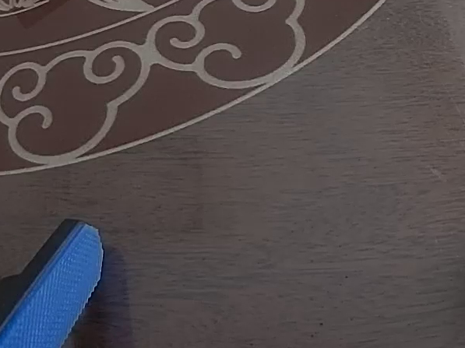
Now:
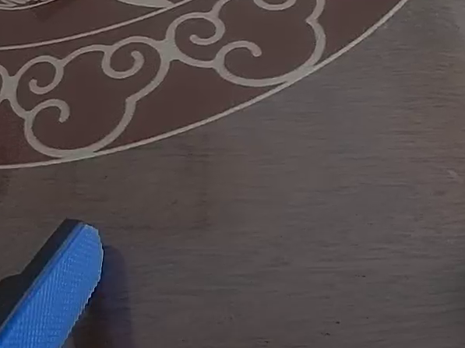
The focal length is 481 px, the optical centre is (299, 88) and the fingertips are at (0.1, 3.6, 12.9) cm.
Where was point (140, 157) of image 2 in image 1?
[125, 161]
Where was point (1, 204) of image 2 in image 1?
out of view
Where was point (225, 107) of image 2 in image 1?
[206, 110]
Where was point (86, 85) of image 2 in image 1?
[68, 90]
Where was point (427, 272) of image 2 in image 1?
[413, 272]
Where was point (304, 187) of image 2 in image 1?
[286, 187]
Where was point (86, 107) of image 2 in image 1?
[69, 113]
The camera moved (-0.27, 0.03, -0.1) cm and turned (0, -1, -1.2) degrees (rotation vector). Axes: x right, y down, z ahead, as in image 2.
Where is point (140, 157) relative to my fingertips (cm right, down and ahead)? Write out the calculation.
Same point in image 1: (125, 161)
Lens distortion: too large to triangulate
Estimated depth ≈ 13.1 cm
Right of the camera ≈ -4.5 cm
Down from the camera ≈ 2.0 cm
Offset = (right, down, depth) - fingertips = (-4.5, 2.0, 13.1) - (0.1, 3.6, 12.9) = (-4.6, -1.6, 0.2) cm
Would closing now pinch that exact spot? maybe
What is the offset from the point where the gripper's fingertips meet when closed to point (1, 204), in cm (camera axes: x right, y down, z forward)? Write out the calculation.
Same point in image 1: out of view, so can't triangulate
Estimated depth ≈ 12.0 cm
Right of the camera ≈ -8.9 cm
Down from the camera ≈ 3.4 cm
Offset = (right, down, depth) - fingertips = (-8.9, 3.4, 12.0) - (0.1, 3.6, 12.9) = (-9.0, -0.2, -0.9) cm
Would closing now pinch that exact spot? no
